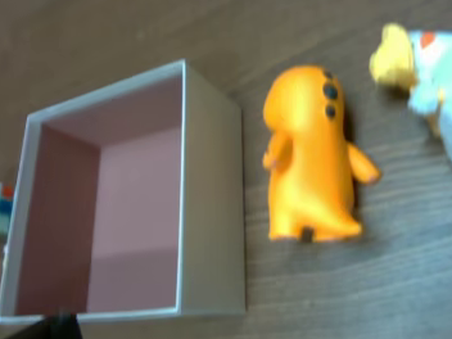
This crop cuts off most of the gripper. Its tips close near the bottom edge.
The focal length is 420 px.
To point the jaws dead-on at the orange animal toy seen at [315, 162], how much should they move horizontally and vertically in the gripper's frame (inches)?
1.1 in to the right, 1.4 in down.

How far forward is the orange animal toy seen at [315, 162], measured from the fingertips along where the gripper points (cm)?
~20.2 cm.

